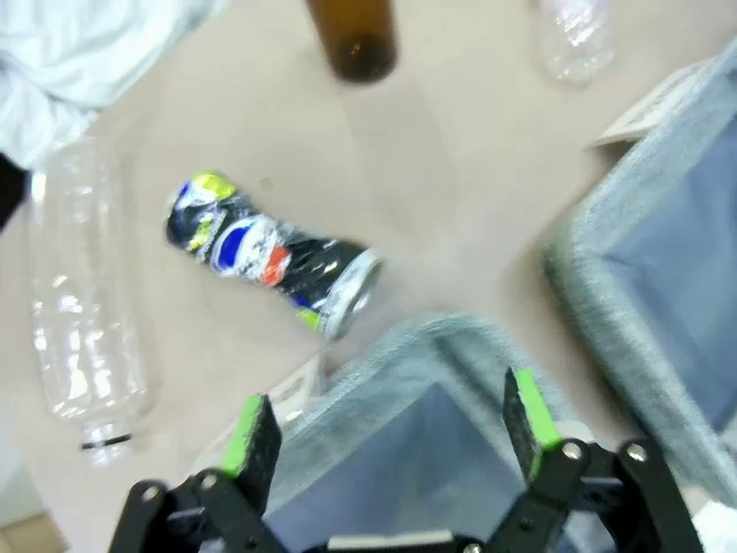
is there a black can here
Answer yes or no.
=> yes
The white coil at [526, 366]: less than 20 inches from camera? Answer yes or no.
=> I can't answer that: there isn't a white coil in the photo.
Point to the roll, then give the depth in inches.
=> I can't find the roll in this picture.
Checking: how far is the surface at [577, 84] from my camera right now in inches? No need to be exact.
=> 10 inches
